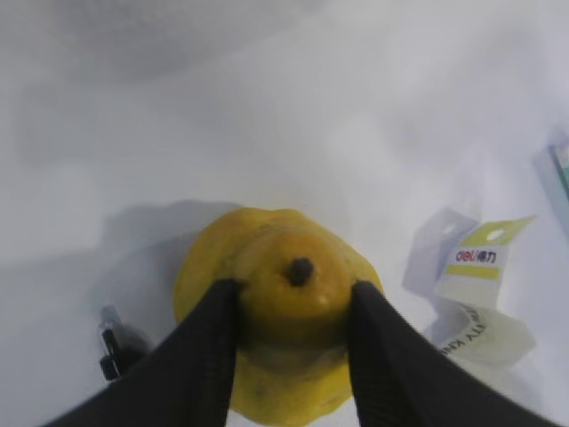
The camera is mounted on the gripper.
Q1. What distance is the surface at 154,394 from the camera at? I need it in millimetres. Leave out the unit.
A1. 69

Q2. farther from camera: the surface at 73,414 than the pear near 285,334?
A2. No

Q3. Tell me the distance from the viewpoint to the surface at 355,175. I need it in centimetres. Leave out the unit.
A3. 19.7

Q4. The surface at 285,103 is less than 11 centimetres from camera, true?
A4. No

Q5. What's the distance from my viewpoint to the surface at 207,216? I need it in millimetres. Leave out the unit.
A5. 178

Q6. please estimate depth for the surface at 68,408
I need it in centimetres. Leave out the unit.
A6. 16.0

